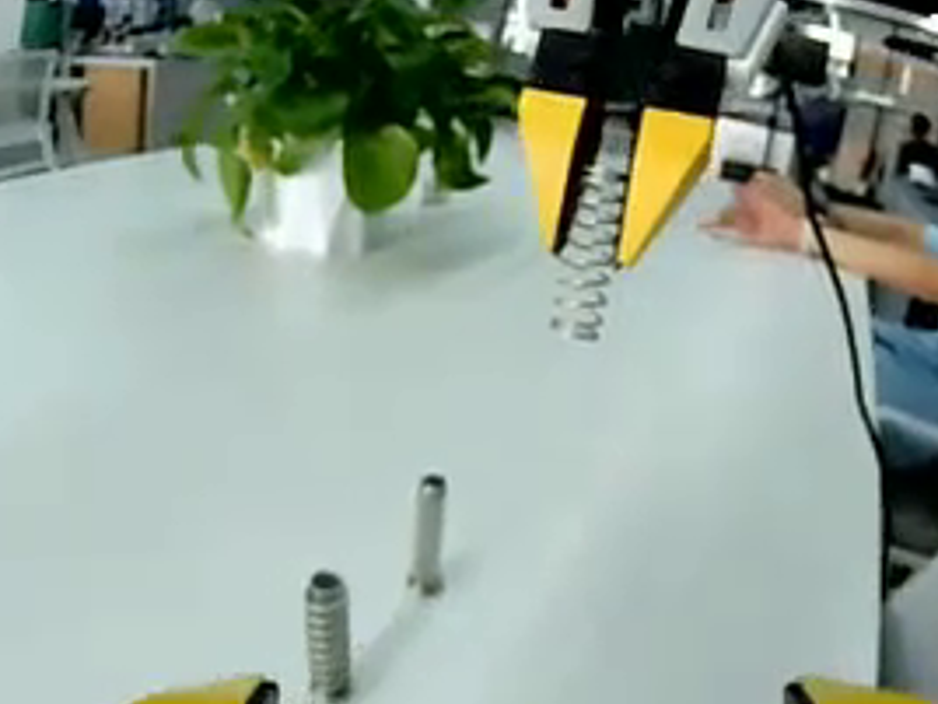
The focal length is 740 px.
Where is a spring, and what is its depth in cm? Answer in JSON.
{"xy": [589, 253], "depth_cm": 21.3}
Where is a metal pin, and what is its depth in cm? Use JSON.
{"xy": [323, 600], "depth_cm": 23.4}
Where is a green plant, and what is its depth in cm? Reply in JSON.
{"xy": [386, 75], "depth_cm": 63.5}
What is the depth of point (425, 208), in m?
1.002
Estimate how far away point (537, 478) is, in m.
0.423
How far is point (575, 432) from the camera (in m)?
0.481
